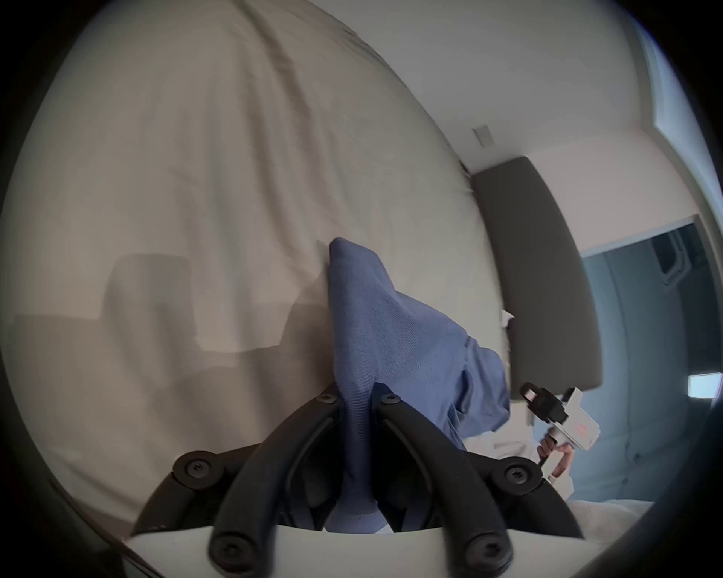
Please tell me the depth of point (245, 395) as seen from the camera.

9.7 cm

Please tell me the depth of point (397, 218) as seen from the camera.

26.4 cm

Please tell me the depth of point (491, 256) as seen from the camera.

100.0 cm

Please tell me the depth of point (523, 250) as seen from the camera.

94.1 cm

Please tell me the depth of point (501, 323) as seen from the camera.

79.2 cm

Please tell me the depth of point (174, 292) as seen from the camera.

7.9 cm

